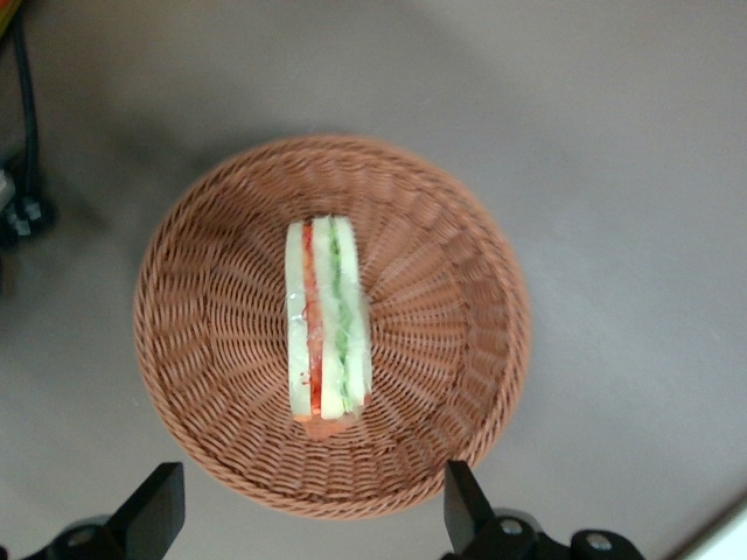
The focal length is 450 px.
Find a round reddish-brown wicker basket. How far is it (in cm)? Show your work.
Pixel: (439, 271)
Endpoints: (135, 327), (529, 327)
Size in the image = 529 - 135 = 394 px
Physical size ~ 28.3 cm
Depth = focal length * physical size / size in the image = 450 * 28.3 / 394 = 32.3 cm
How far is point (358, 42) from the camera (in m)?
0.34
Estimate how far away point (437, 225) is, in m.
0.33
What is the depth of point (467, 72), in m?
0.34
